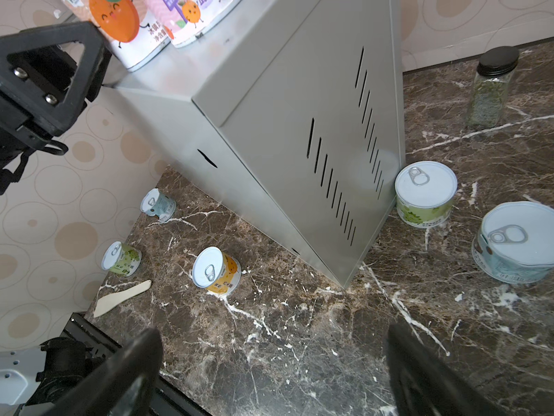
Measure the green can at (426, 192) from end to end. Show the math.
True span ≈ 9.4 cm
Opposite edges: (426, 161), (426, 227)
Span in the image = 227 - 161 = 66 px
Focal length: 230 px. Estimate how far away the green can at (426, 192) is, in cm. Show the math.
Distance = focal length · true span / span in the image = 230 · 9.4 / 66 = 32.8 cm
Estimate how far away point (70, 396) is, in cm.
6.2
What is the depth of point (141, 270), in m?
0.64
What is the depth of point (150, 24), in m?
0.17
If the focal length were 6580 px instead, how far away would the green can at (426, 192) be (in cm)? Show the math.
Distance = focal length · true span / span in the image = 6580 · 9.4 / 66 = 937.2 cm
